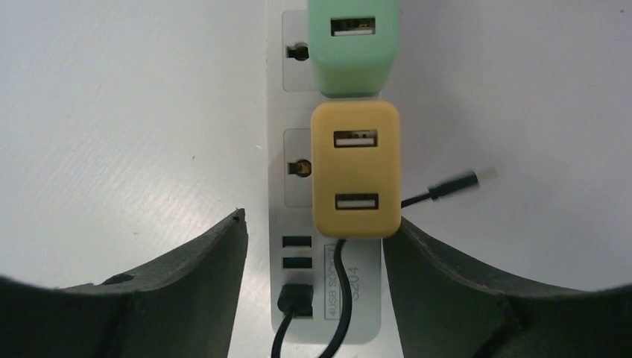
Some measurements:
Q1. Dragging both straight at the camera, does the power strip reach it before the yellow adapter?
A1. No

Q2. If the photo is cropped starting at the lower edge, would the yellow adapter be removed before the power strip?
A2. Yes

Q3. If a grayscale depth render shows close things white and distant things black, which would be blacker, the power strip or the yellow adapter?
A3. The power strip

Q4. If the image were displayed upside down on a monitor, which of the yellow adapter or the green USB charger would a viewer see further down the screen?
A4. The green USB charger

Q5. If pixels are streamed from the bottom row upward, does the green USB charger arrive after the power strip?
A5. Yes

